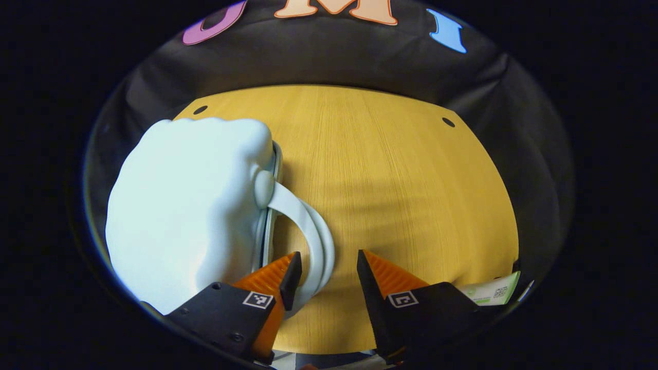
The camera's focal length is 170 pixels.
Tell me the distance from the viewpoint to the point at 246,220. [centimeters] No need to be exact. 13 cm
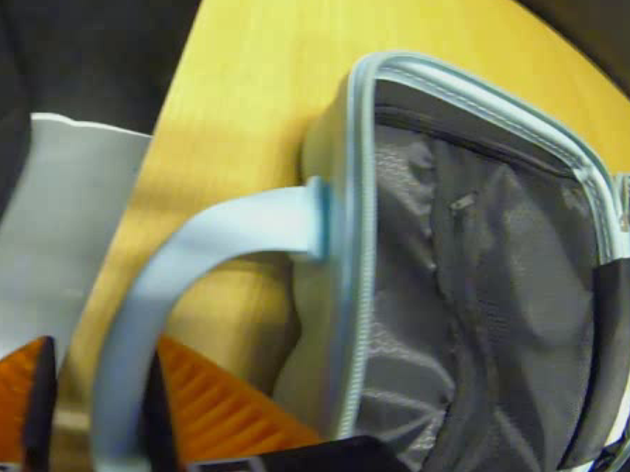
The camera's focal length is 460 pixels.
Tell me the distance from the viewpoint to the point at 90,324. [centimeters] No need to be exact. 15 cm
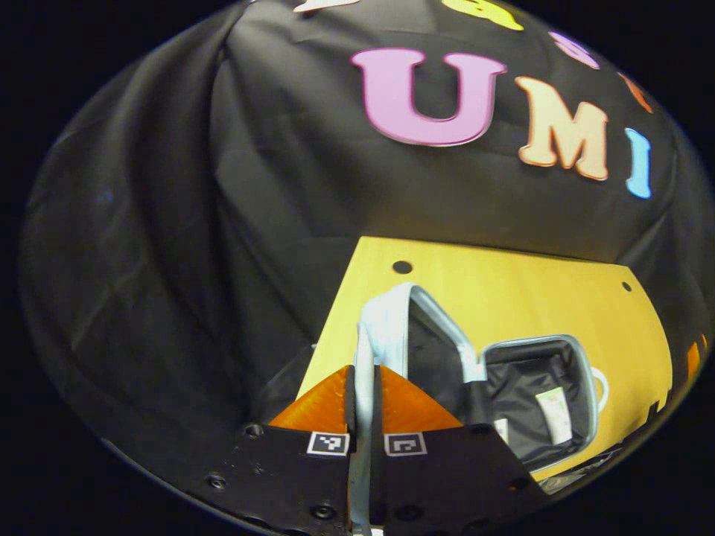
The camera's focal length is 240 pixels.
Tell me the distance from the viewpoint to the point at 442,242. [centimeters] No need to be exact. 66 cm
